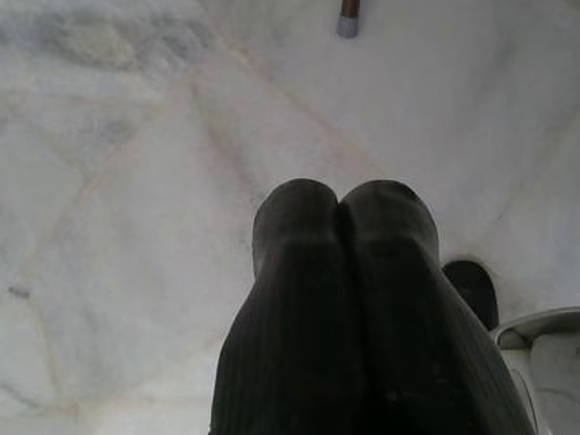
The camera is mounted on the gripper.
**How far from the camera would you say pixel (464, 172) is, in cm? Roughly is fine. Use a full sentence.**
In this image, the depth of pixel (464, 172) is roughly 62 centimetres.

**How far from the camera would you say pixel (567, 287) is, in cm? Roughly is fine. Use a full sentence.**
In this image, the depth of pixel (567, 287) is roughly 60 centimetres.

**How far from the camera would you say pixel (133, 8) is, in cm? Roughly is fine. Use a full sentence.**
In this image, the depth of pixel (133, 8) is roughly 69 centimetres.

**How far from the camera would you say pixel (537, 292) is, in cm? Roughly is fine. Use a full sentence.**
In this image, the depth of pixel (537, 292) is roughly 60 centimetres.

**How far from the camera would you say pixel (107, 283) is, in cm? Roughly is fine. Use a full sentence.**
In this image, the depth of pixel (107, 283) is roughly 70 centimetres.

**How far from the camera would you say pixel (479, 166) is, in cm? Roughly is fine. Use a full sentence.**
In this image, the depth of pixel (479, 166) is roughly 61 centimetres.

